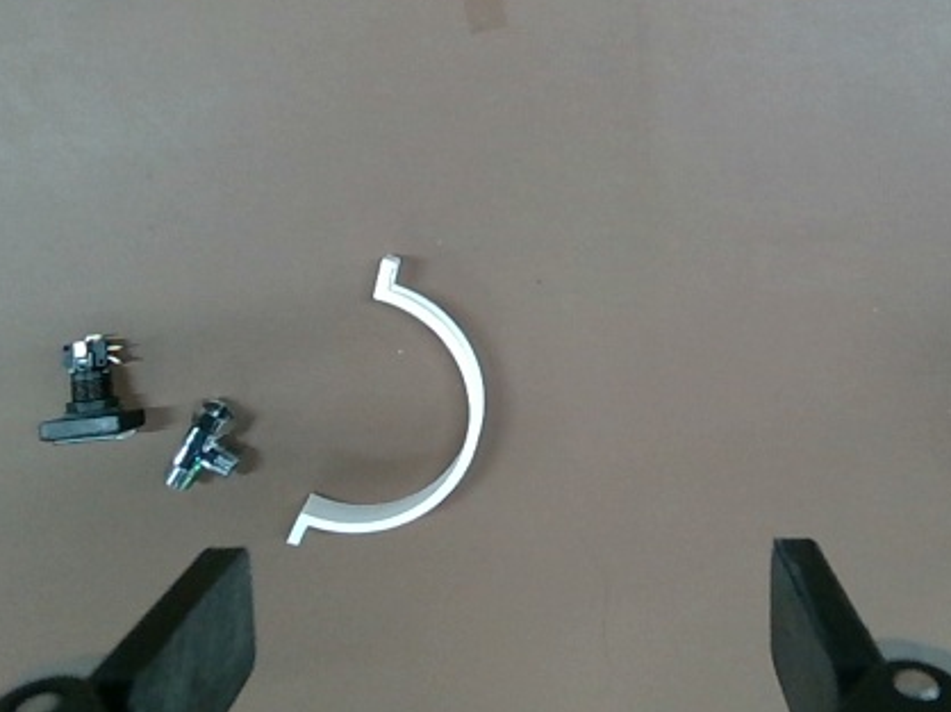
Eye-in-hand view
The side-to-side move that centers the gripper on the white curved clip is 0.149 meters to the left.
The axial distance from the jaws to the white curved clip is 0.387 meters.
